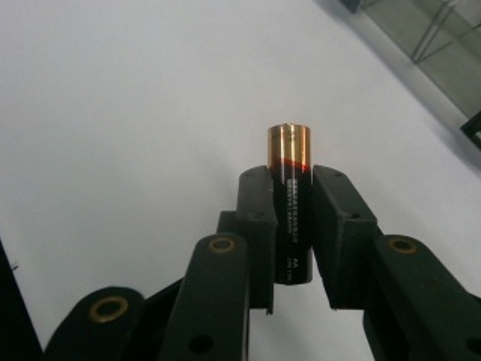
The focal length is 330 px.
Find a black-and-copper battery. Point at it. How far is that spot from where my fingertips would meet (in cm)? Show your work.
Where the fingertips would meet: pixel (285, 199), depth ~ 11.2 cm
Black-and-copper battery: pixel (289, 136), depth ~ 9.6 cm
Forward = object depth - fingertip depth = 9.6 - 11.2 = -1.6 cm
Right of the fingertips ~ 0.0 cm
Down from the fingertips ~ -1.9 cm
Distance = sqrt(forward**2 + right**2 + down**2) = sqrt((-1.6)**2 + 0.0**2 + (-1.9)**2) = 2.5 cm
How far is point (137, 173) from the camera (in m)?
0.172
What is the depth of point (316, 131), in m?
0.177
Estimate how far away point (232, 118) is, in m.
0.181
